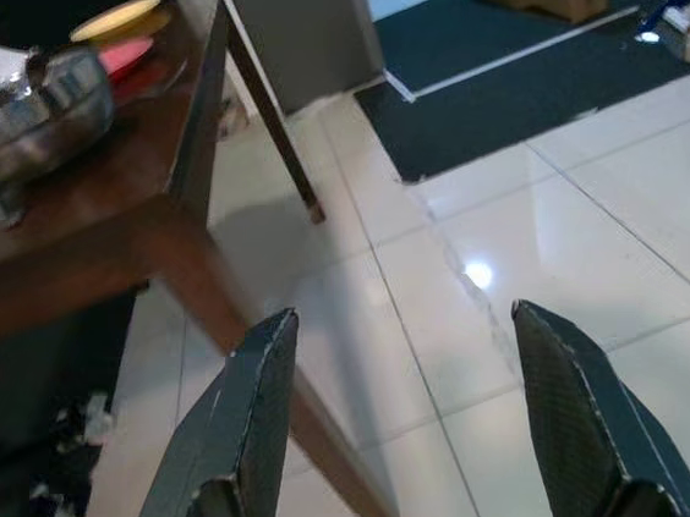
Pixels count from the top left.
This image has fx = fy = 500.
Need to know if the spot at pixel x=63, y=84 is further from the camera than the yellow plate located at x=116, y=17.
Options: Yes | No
No
